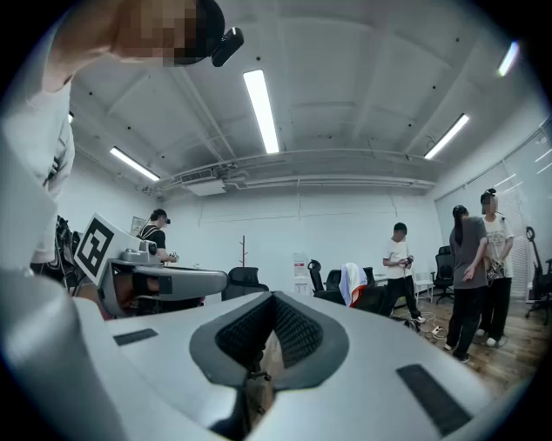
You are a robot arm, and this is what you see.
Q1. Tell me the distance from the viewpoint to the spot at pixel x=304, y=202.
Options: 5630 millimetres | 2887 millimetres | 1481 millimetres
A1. 2887 millimetres

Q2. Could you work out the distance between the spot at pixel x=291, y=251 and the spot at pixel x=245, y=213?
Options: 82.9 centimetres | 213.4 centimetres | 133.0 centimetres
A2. 133.0 centimetres

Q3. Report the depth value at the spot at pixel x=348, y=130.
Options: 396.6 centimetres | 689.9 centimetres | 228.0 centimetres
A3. 228.0 centimetres

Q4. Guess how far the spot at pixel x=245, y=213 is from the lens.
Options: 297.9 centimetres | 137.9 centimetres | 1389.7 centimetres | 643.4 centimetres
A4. 297.9 centimetres

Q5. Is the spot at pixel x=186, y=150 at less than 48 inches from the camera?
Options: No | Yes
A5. No

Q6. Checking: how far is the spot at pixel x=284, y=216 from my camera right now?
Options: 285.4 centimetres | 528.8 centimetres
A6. 285.4 centimetres

